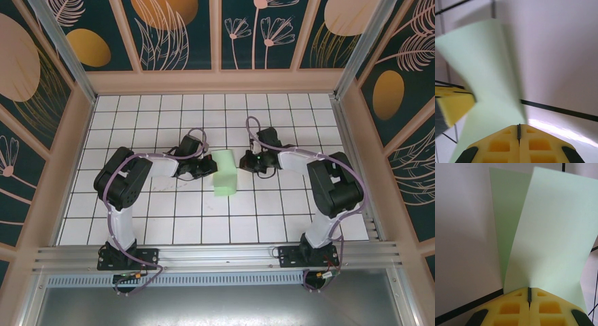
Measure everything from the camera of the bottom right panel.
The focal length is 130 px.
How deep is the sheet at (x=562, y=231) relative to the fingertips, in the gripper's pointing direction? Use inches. Estimated 1.4 inches.
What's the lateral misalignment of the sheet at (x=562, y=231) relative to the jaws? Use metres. 0.027 metres to the right, more or less.
